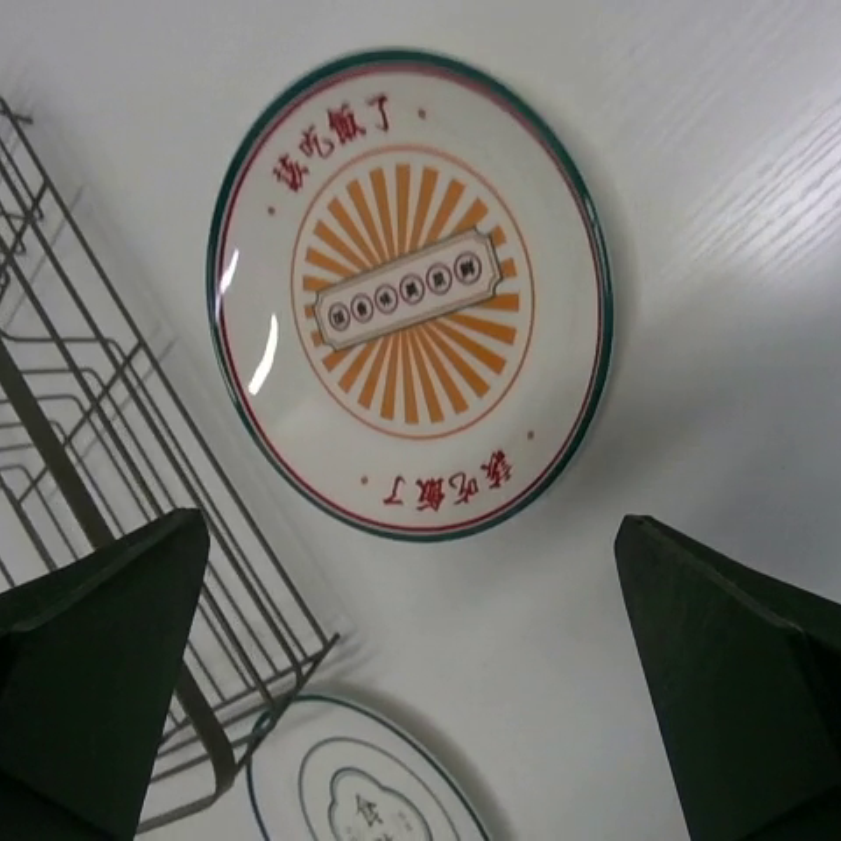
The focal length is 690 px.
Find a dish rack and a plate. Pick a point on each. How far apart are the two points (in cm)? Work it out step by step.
Dish rack: pixel (18, 407), depth ≈ 28.6 cm
Plate: pixel (412, 302), depth ≈ 29.9 cm
Difference across the image ≈ 17.1 cm
Depth difference = 29.9 − 28.6 = 1.3 cm
Distance = √(difference across the image² + depth difference²) = √(17.1² + 1.3²) = 17.1 cm
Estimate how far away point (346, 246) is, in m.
0.310
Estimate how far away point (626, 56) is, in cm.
23.4
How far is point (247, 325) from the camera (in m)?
0.345
